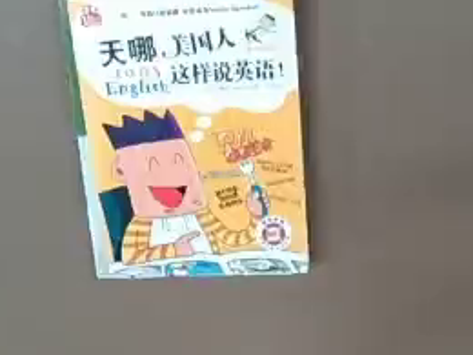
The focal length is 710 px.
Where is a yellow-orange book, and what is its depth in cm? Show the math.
Pixel: (191, 131)
Edge pixels: (79, 142), (302, 127)
Size in the image = √((302 − 79)² + (142 − 127)²) = 224 px
Real size ≈ 18.6 cm
Distance = focal length × real size / size in the image = 710 × 18.6 / 224 = 59.0 cm
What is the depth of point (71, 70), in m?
0.587
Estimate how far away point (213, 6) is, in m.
0.546
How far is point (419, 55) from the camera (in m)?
0.572
